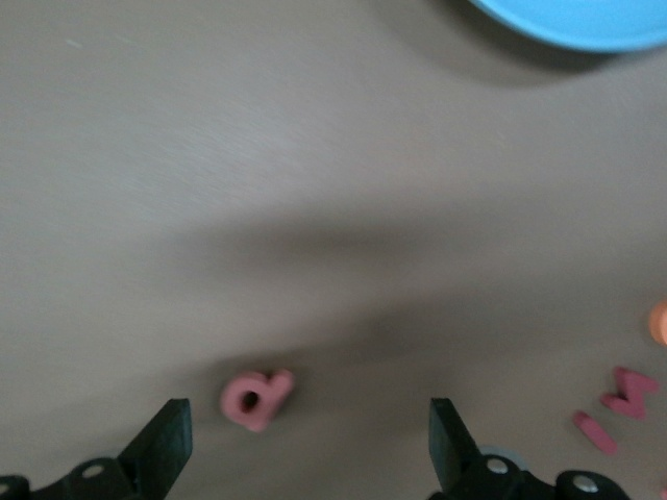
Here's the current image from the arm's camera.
- Determine whether the blue plate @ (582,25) is within 0.3m of the end-effector fingertips.
- Yes
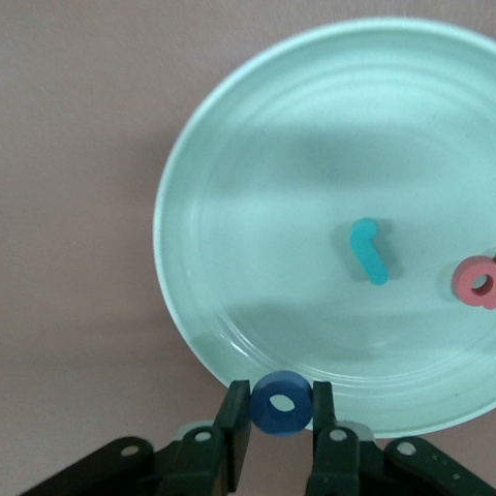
- Determine whether the plate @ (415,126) is within 0.3m of the end-effector fingertips.
- Yes
